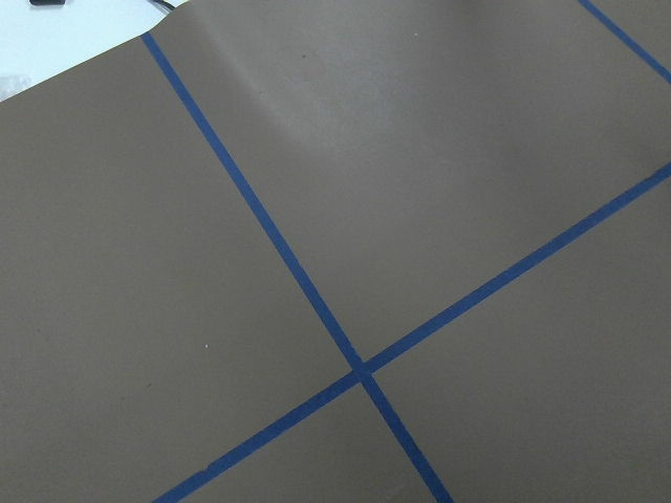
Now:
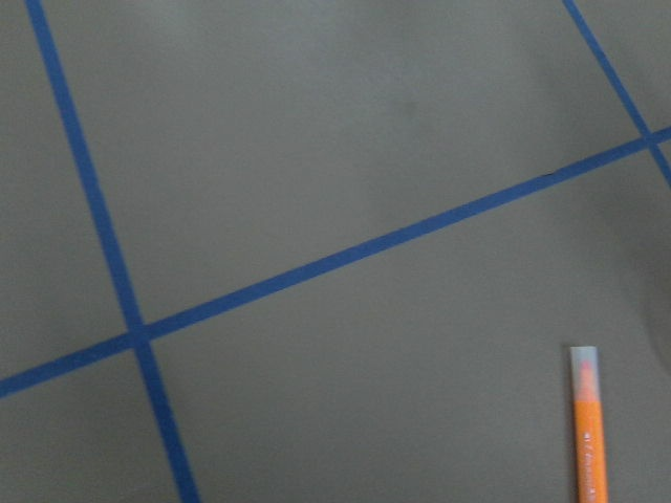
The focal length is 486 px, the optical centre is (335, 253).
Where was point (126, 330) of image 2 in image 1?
[351, 369]
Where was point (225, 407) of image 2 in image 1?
[443, 416]
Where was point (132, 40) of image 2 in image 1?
[296, 151]
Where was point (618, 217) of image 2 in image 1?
out of view
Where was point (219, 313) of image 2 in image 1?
[417, 343]
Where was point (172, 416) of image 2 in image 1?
[404, 430]
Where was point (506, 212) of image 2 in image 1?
[624, 215]
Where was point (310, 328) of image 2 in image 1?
[491, 341]
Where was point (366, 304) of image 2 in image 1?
[530, 314]
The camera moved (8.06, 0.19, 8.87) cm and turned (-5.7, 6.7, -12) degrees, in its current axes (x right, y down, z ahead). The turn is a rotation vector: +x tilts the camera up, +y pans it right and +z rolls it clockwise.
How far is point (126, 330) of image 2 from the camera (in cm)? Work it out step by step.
Same point in image 1: (351, 369)
Lens distortion: small
Without the rotation = (351, 369) rotated by (5.7, -6.7, 12) degrees = (275, 315)
Shift in x = 275 - 126 = 149 px
Pixels from centre = 275 - 335 = -60 px
Depth = (focal length * move right - pixels from centre * move ahead) / shift = (486 * 8.06 - (-60) * 8.87) / 149 = (3917.16 - (-532.2)) / 149 = 4449.36 / 149 = 29.9 cm
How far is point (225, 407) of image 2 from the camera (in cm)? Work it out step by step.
Same point in image 1: (443, 416)
Lens distortion: small
Without the rotation = (443, 416) rotated by (5.7, -6.7, 12) degrees = (353, 374)
Shift in x = 353 - 225 = 128 px
Pixels from centre = 353 - 335 = 18 px
Depth = (focal length * move right - pixels from centre * move ahead) / shift = (486 * 8.06 - 18 * 8.87) / 128 = (3917.16 - 159.66) / 128 = 3757.5 / 128 = 29.4 cm
